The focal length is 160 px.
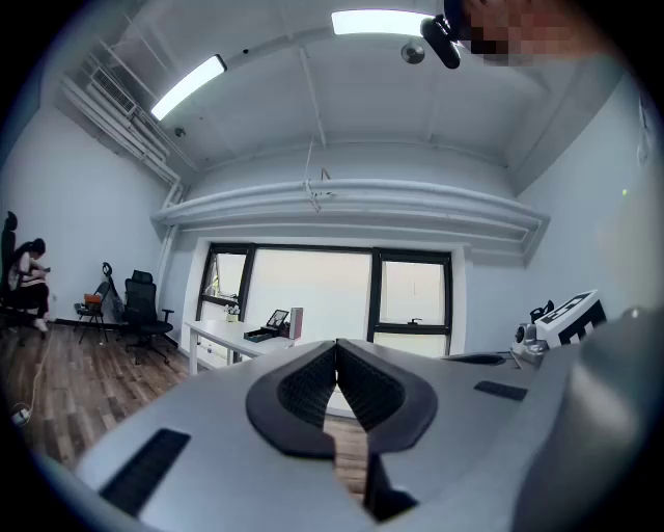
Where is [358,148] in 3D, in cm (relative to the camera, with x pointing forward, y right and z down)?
(173.6, 32.6, -150.9)

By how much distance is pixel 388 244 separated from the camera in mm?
1633

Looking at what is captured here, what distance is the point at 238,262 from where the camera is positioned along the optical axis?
2.152 meters

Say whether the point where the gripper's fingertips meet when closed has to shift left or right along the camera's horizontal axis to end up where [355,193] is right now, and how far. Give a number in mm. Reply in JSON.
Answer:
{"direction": "right", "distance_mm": 187}

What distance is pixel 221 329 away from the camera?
110.4 centimetres

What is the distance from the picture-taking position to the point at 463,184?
1.406 m

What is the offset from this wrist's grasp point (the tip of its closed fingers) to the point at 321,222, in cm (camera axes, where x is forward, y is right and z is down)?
(156.4, -14.0, -51.3)

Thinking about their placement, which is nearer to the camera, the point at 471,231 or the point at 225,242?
the point at 471,231

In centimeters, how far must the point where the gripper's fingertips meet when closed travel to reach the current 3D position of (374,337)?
165.4

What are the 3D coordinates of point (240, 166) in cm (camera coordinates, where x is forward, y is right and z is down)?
(202.3, -146.6, -155.0)

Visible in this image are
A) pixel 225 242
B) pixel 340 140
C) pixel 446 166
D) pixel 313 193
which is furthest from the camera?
pixel 225 242

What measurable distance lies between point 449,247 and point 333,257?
53.15 inches

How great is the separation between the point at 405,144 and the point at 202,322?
3.035m

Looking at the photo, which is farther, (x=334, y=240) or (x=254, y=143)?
(x=254, y=143)

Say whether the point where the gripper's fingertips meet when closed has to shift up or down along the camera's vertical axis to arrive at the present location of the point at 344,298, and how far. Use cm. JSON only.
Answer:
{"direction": "down", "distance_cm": 33.5}

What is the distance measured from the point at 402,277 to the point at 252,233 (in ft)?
6.120

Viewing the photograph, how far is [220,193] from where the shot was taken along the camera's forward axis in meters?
1.353

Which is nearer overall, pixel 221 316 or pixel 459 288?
pixel 459 288

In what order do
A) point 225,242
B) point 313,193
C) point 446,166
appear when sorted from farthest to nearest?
point 225,242 → point 446,166 → point 313,193

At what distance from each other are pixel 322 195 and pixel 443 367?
148.6cm

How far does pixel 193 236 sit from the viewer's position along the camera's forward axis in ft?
6.620

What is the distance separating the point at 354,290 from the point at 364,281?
162 mm

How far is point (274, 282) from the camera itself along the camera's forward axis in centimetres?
196.2

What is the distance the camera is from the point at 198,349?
170.6 centimetres

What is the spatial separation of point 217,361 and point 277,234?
1855 mm

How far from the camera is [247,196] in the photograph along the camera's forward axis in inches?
51.77

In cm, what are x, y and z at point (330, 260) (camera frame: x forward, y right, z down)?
(191.4, -3.3, -5.7)
